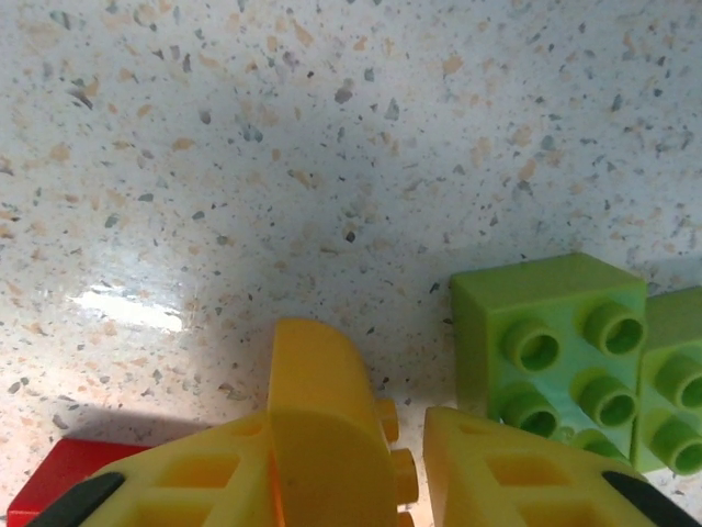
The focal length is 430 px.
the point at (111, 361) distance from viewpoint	9.0 centimeters
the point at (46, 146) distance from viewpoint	7.6 centimeters
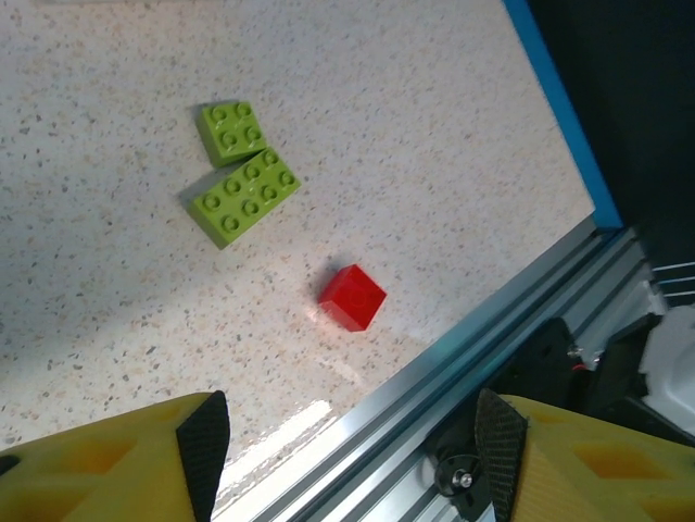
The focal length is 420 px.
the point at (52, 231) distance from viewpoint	21.4 centimeters
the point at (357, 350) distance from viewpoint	29.3 centimeters
